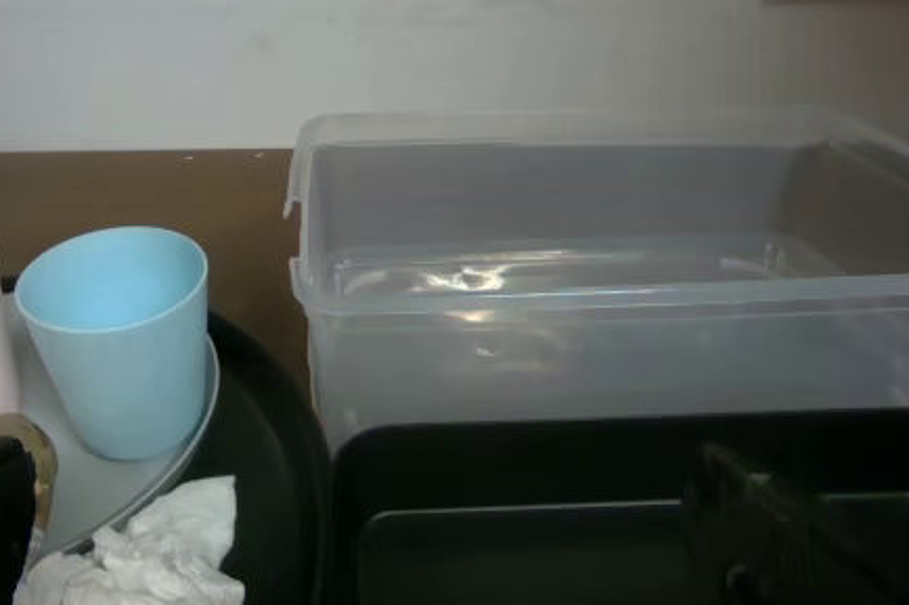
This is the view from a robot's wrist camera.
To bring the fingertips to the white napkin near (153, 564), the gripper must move 6.9cm to the left, 13.0cm down and 9.0cm forward.
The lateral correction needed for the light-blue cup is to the left.
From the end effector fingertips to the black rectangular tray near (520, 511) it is 22.1cm.
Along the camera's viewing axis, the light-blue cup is 31.9cm out.
